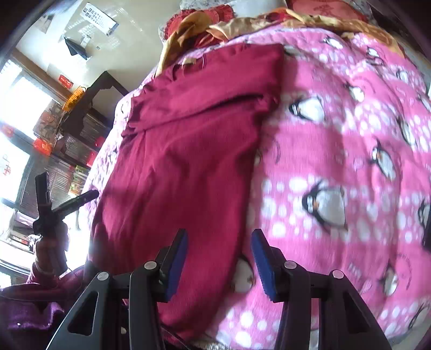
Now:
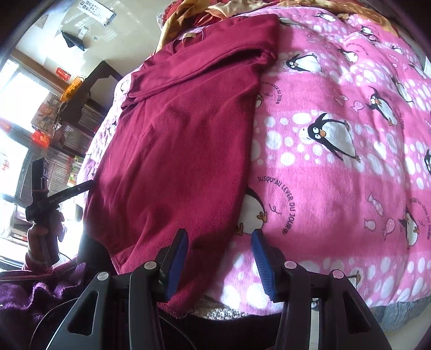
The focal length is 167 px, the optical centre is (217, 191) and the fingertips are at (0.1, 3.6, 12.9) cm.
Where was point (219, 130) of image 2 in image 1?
[218, 191]
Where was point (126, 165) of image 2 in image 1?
[129, 204]
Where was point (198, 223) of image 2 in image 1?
[198, 280]
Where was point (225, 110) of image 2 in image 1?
[224, 170]
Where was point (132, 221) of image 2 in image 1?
[138, 262]
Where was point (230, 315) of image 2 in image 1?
[223, 348]
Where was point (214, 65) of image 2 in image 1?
[214, 106]
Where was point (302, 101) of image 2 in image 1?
[300, 163]
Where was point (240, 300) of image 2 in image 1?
[230, 341]
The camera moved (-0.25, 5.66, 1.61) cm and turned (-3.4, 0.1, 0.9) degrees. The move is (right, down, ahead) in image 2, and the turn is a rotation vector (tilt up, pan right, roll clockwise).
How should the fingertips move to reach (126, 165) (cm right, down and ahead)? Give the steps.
Match in image 1: (129, 204)
Lens distortion: too large to triangulate
Depth ~ 26.2 cm
Right of the camera ~ -16.1 cm
Down from the camera ~ -4.6 cm
Offset = (right, down, depth) - fingertips = (-16.1, -4.6, 26.2) - (0.1, 3.6, 12.9) = (-16.2, -8.2, 13.3) cm
Between the fingers? no
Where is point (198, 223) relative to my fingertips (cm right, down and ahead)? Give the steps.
Match in image 1: (198, 280)
Lens distortion: too large to triangulate
Depth ~ 14.5 cm
Right of the camera = (x - centre x) * depth / focal length = (198 - 217) * 14.5 / 167 = -1.6 cm
Down from the camera = (y - centre y) * depth / focal length = (223 - 191) * 14.5 / 167 = 2.8 cm
Offset = (right, down, depth) - fingertips = (-1.6, 2.8, 14.5) - (0.1, 3.6, 12.9) = (-1.7, -0.8, 1.6) cm
Between the fingers? no
